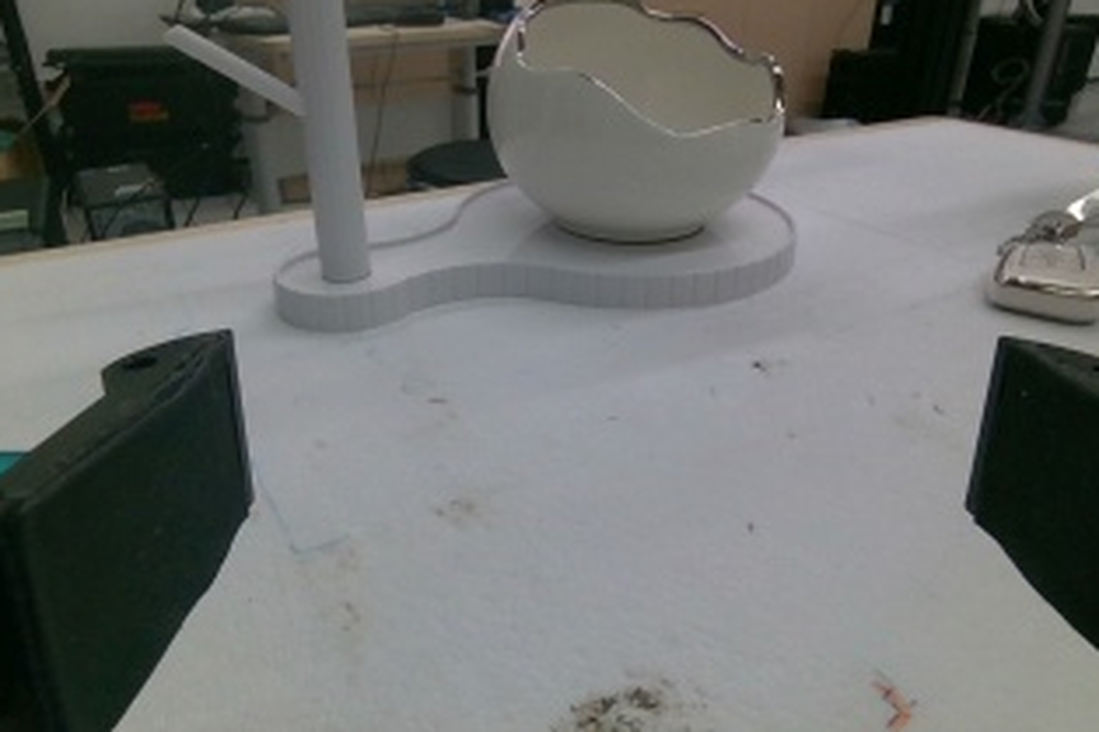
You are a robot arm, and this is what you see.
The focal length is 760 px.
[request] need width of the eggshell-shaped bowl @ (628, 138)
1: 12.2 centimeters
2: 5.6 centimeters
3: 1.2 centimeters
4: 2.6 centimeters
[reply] 1
